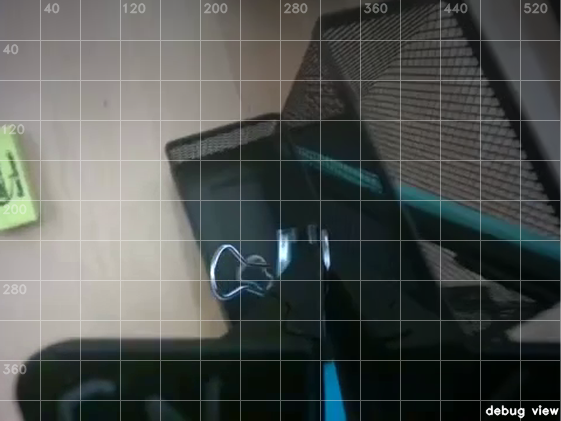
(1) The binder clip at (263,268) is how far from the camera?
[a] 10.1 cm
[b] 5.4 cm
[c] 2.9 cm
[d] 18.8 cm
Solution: d
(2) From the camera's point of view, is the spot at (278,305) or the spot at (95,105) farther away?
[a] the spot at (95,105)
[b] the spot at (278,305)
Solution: a
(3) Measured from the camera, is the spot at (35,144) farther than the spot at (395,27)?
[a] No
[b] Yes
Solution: b
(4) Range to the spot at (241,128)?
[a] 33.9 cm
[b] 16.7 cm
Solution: b
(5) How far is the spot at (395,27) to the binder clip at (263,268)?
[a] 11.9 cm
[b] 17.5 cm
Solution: a
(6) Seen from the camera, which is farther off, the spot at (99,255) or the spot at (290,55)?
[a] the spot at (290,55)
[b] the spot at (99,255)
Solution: a
